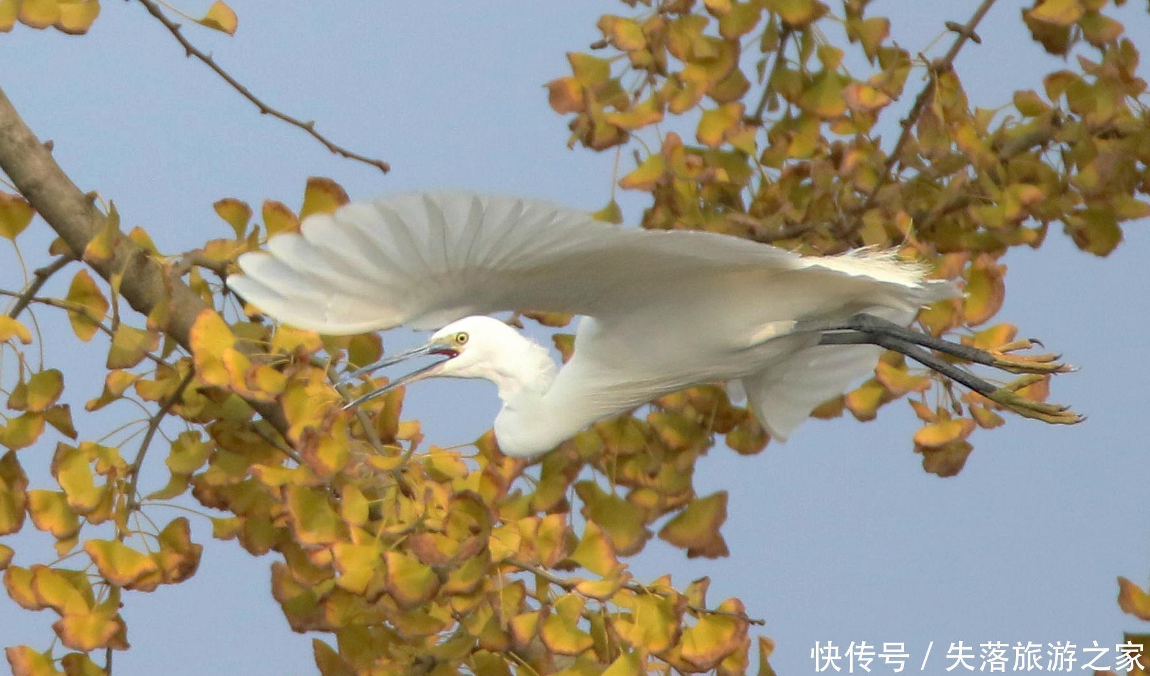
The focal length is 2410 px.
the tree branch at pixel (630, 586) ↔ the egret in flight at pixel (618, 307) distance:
24.5cm
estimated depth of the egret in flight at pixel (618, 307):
187.4cm
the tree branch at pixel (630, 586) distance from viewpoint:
173.9cm
